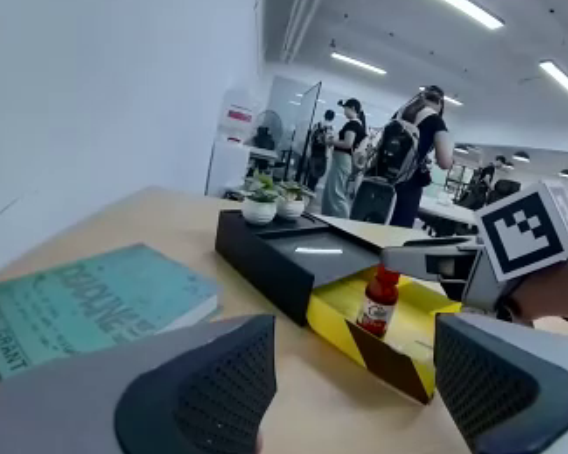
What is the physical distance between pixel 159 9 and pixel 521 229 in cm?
95.6

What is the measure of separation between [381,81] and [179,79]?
5.257 meters

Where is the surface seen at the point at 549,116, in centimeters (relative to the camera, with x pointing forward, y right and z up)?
(311.4, 502.3, 202.5)

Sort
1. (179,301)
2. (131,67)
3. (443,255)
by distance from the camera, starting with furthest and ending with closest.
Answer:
(131,67), (179,301), (443,255)

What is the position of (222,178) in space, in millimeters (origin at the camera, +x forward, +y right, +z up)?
(2255, -523, 394)

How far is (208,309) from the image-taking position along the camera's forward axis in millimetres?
350

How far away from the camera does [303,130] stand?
3219 mm

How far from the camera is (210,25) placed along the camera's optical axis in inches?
43.64

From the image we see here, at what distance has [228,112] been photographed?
6.862 ft

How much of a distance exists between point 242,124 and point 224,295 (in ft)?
6.588

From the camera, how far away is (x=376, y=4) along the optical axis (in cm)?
324.0

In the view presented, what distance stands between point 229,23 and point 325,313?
184.4 cm

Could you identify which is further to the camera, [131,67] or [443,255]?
[131,67]

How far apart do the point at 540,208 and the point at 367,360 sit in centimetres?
24.6

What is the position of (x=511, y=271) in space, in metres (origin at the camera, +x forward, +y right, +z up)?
(0.158, 0.173, -0.043)

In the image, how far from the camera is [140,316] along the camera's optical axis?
0.279m

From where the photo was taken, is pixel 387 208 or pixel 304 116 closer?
pixel 387 208

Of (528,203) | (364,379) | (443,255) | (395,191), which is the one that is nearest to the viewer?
(528,203)

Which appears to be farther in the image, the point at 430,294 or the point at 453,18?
the point at 453,18

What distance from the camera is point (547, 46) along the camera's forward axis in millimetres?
2152

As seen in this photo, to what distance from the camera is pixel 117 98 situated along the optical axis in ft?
1.961

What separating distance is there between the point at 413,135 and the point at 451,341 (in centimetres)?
163.4

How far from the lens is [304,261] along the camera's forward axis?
41.4 cm
